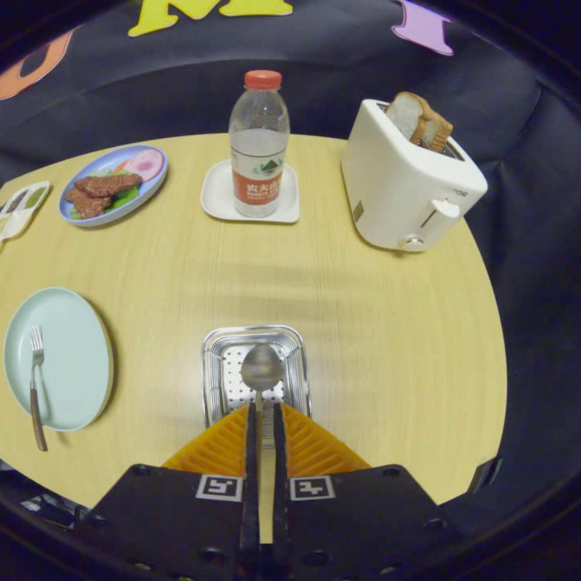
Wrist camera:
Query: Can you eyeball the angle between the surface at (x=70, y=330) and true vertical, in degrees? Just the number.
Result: 86
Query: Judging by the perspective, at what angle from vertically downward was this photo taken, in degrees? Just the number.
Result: 24
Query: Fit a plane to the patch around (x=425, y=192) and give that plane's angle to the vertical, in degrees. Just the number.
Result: 0
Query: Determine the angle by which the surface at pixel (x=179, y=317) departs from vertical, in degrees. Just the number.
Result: 90
